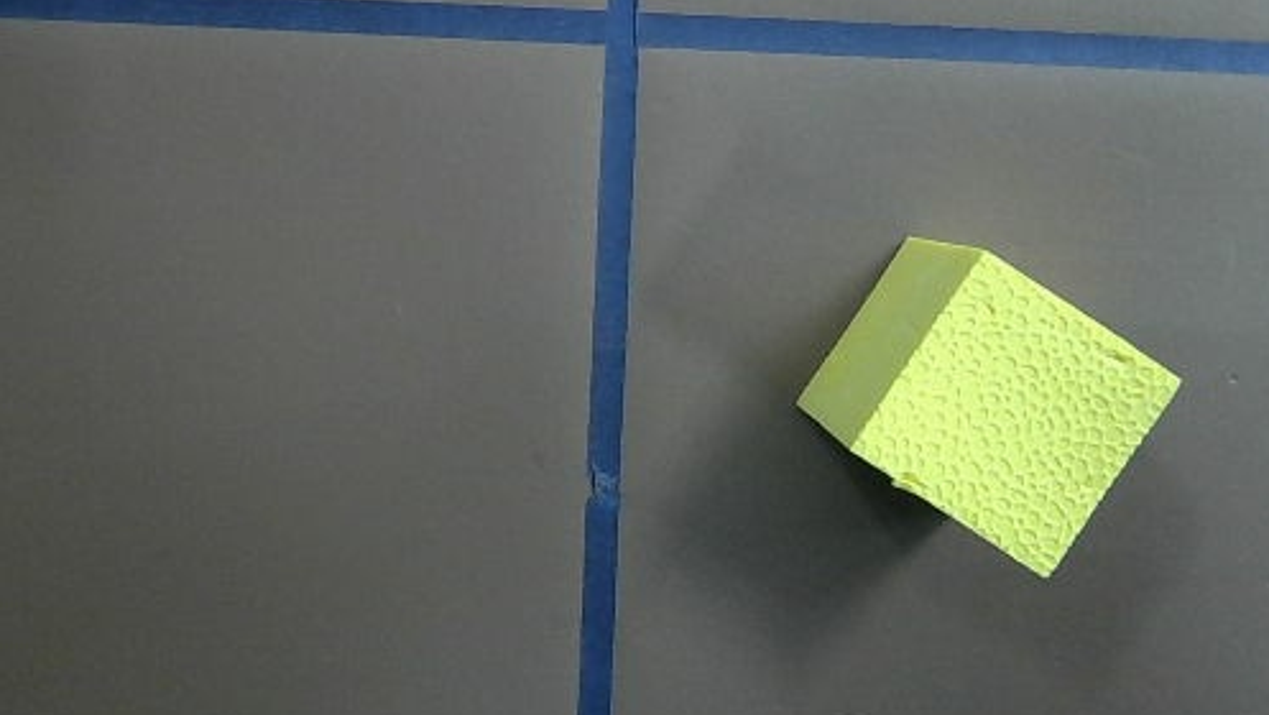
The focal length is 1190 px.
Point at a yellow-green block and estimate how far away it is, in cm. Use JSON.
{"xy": [991, 399], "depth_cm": 29.3}
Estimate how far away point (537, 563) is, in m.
0.351
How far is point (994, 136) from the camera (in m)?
0.351
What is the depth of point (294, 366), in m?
0.344
